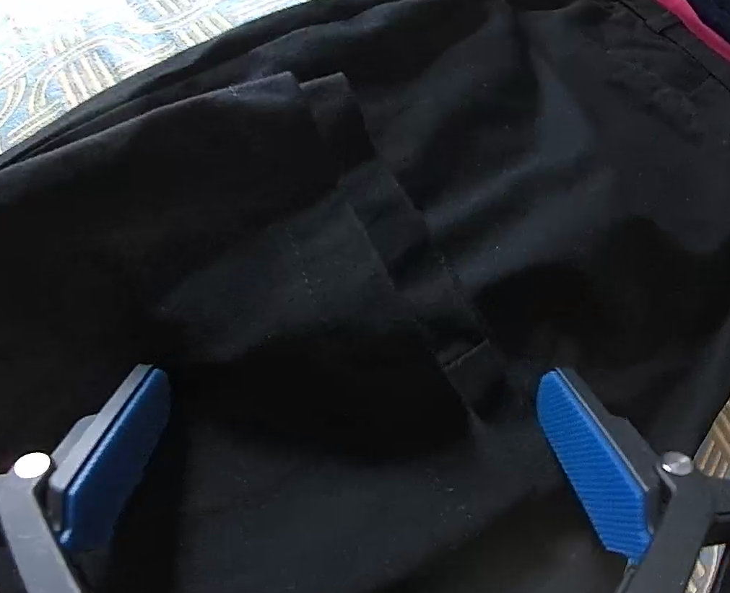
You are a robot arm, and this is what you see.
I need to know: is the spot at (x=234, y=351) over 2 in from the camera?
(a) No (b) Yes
(b) Yes
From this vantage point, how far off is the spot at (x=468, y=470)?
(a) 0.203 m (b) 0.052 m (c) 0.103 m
(c) 0.103 m
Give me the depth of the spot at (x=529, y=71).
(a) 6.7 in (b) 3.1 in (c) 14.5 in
(a) 6.7 in
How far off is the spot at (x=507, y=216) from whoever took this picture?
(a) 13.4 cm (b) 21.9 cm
(a) 13.4 cm
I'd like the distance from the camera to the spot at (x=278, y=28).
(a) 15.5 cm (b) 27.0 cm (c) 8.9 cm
(a) 15.5 cm
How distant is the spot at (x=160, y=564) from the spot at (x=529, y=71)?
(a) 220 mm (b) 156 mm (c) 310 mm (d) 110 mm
(a) 220 mm
